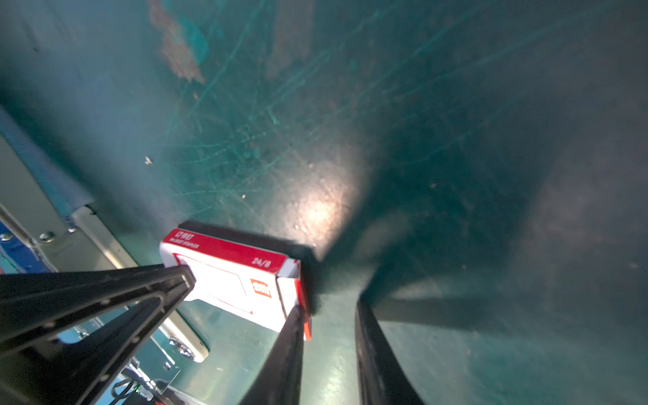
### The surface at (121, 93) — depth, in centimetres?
8.7 centimetres

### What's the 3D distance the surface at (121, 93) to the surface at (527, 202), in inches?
5.3 inches

